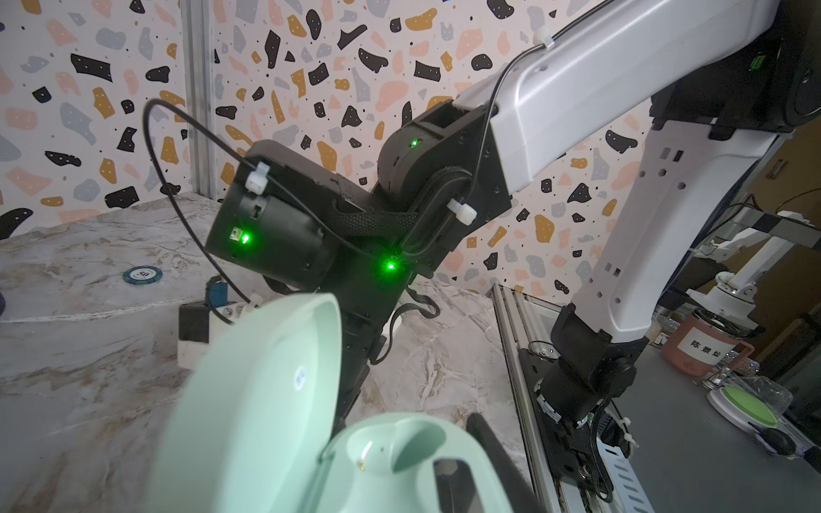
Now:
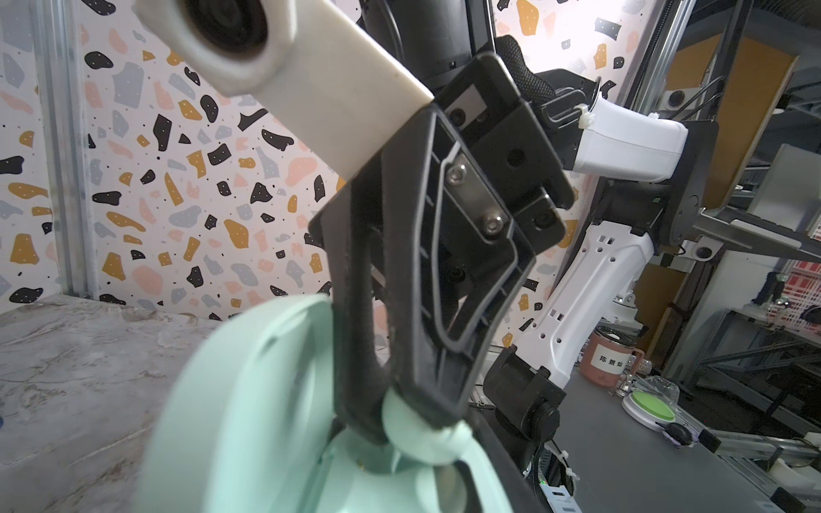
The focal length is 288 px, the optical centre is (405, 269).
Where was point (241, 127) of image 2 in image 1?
[340, 45]
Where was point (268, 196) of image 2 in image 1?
[358, 121]
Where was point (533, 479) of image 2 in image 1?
[590, 432]
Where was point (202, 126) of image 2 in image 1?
[306, 43]
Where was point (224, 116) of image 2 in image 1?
[326, 32]
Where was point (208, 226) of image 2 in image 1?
[303, 146]
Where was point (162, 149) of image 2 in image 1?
[271, 66]
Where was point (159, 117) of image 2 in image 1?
[270, 33]
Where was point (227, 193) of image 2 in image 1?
[322, 114]
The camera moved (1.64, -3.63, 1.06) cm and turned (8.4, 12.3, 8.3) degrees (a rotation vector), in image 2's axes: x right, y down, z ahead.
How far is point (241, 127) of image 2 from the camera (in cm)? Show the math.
Match in image 1: (340, 45)
Lens distortion: small, but non-square pixels can throw off triangulation
Depth by eye ≈ 54.6 cm
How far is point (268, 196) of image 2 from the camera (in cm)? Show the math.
Match in image 1: (358, 121)
Lens distortion: small, but non-square pixels can throw off triangulation
Depth by eye ≈ 58.5 cm
